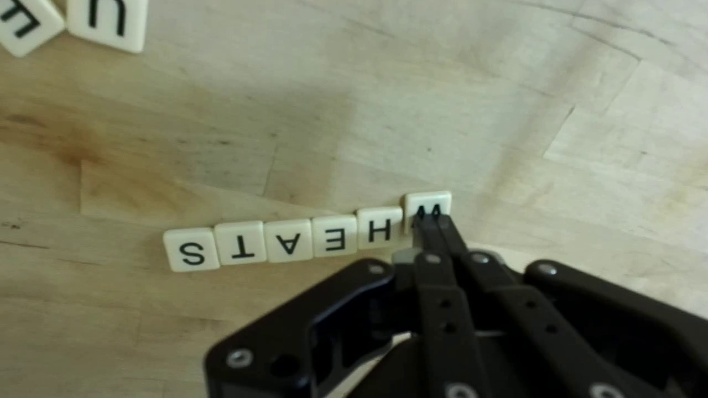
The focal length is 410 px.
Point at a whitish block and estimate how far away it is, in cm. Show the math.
Pixel: (190, 245)
Edge pixels: (166, 252), (215, 247)
Size in the image = sqrt((215 - 166)**2 + (252 - 247)**2) = 49 px
Physical size ~ 1.8 cm
Distance from the camera = focal length * physical size / size in the image = 410 * 1.8 / 49 = 15.1 cm
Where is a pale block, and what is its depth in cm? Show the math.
Pixel: (289, 234)
Edge pixels: (265, 242), (311, 239)
Size in the image = sqrt((311 - 265)**2 + (242 - 239)**2) = 46 px
Physical size ~ 1.8 cm
Distance from the camera = focal length * physical size / size in the image = 410 * 1.8 / 46 = 16.0 cm
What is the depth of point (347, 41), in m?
0.130
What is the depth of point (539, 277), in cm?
11.7
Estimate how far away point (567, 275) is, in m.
0.116
